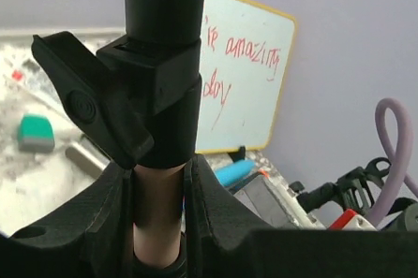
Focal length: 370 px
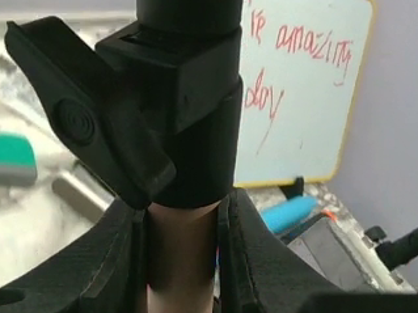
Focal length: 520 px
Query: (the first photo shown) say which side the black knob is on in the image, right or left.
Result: left
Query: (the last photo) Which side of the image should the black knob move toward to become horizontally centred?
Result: right
